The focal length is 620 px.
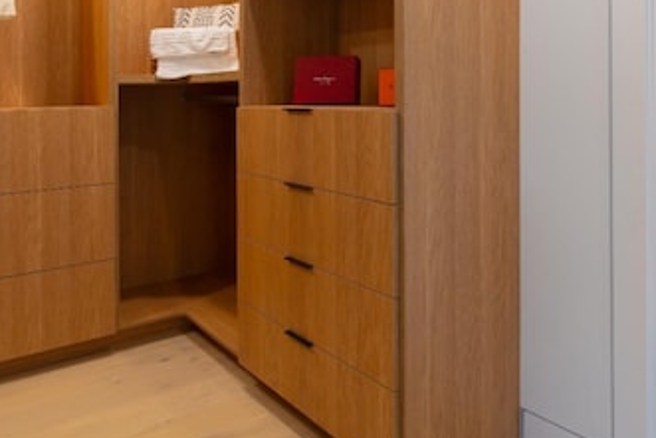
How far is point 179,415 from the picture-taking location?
7.66ft

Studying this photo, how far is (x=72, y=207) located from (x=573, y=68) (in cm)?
205

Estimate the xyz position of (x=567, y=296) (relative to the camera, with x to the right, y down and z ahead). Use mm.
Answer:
(698, 219, 1798)

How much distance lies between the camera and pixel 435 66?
64.2 inches

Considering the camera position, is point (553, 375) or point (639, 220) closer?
point (639, 220)

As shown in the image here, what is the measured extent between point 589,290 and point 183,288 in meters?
2.21

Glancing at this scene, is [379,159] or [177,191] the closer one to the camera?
[379,159]

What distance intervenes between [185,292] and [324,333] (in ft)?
4.87

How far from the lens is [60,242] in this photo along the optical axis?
2.65 metres

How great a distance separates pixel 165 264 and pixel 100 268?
2.34 ft

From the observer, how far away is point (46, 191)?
2.59 m

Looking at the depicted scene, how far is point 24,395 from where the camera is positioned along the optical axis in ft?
8.29

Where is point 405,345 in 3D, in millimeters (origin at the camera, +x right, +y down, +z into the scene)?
(210, 331, 1695)

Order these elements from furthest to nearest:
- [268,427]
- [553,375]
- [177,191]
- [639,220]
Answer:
[177,191] > [268,427] > [553,375] > [639,220]

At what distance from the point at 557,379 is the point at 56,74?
2.56 meters

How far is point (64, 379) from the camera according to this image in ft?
8.71

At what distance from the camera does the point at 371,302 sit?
5.83ft

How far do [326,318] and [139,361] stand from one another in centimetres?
118

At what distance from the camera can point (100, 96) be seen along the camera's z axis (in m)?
2.78

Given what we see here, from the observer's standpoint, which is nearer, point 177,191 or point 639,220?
point 639,220

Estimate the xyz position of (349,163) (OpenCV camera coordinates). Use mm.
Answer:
(66, -166, 1792)

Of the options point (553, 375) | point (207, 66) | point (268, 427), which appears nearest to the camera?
point (553, 375)

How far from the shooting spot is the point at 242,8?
2282 millimetres
